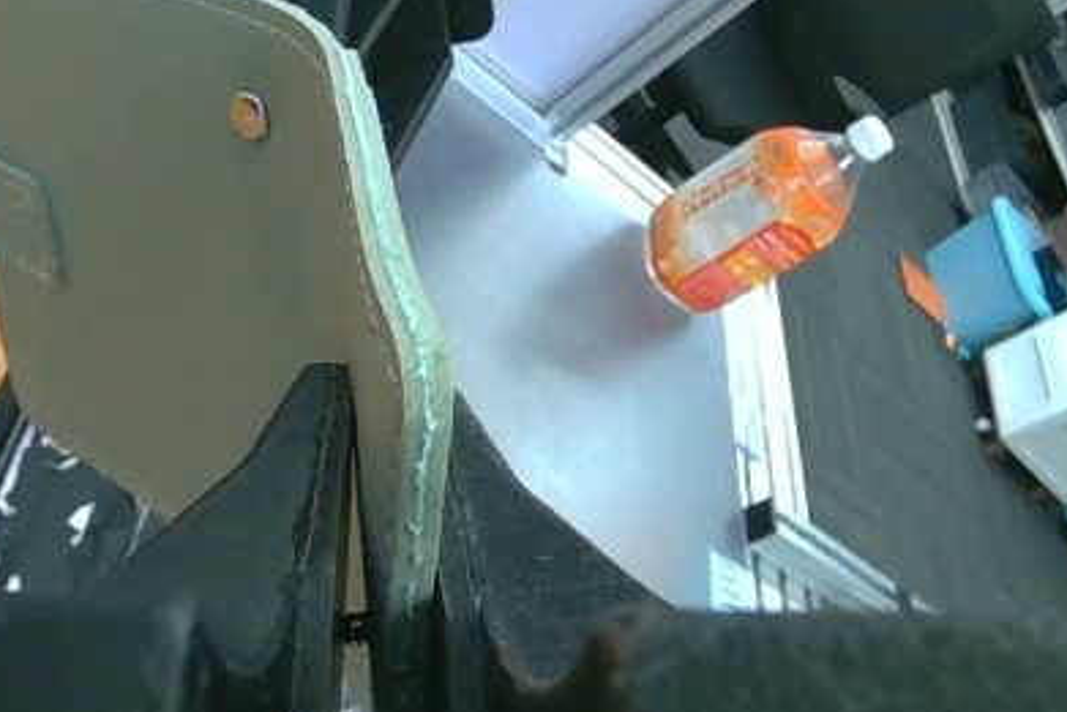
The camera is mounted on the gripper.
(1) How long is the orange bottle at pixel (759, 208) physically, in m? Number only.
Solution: 0.205
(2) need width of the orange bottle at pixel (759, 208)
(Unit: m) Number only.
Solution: 0.096
